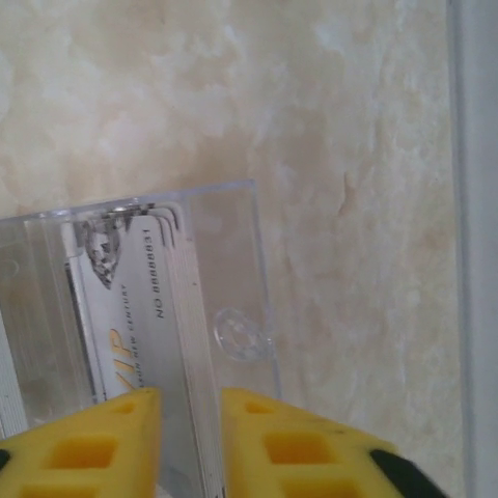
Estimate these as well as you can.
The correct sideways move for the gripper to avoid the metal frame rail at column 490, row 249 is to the left.
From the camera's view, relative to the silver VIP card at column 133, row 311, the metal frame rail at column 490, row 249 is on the right.
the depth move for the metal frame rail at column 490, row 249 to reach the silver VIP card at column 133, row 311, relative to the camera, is closer
